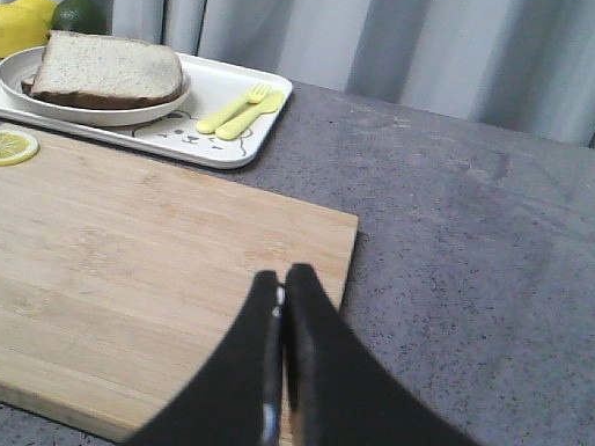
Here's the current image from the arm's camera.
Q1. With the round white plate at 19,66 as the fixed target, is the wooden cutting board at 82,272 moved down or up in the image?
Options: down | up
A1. up

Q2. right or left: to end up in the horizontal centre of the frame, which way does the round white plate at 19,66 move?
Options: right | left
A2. right

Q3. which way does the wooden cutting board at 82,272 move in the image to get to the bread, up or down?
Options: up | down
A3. up

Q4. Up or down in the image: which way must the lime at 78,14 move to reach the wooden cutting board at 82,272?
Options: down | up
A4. down

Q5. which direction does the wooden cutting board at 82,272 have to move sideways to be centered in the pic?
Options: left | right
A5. right

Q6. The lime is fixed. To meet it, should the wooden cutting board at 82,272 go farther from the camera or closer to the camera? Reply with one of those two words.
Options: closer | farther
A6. farther

